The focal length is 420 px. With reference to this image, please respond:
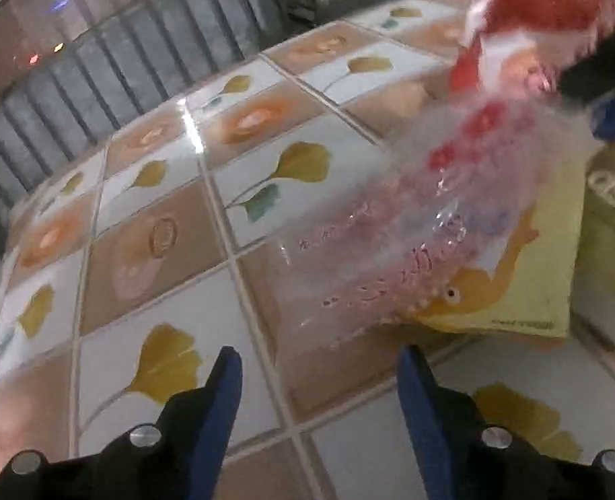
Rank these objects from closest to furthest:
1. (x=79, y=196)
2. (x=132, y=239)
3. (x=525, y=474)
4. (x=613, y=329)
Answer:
(x=525, y=474), (x=613, y=329), (x=132, y=239), (x=79, y=196)

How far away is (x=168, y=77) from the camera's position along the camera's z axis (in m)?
2.033

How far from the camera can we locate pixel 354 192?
208mm

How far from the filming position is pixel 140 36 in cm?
184.5

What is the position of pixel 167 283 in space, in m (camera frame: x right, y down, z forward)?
(-0.073, 0.017, 0.209)

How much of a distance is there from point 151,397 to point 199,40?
2.263 meters

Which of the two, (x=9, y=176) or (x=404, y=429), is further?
(x=9, y=176)

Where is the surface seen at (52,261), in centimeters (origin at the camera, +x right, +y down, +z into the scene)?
(-19.9, 0.8, 28.0)

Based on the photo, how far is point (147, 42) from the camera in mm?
1879

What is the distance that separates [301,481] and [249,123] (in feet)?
0.878

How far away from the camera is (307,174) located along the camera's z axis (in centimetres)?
23.5

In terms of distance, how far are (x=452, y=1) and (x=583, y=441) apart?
1.513ft

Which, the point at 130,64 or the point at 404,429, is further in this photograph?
the point at 130,64

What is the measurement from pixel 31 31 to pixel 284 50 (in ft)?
6.401

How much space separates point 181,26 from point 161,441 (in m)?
2.310

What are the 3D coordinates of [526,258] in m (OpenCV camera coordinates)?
(0.065, 0.002, 0.111)

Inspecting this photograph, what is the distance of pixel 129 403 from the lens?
0.160 meters

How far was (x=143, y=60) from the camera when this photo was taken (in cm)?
192.2

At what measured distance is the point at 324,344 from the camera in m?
0.151

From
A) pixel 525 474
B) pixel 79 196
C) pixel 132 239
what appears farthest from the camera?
pixel 79 196

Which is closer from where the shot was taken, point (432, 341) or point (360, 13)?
point (432, 341)

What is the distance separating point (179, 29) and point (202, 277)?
2184mm

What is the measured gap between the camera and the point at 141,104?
2.038m
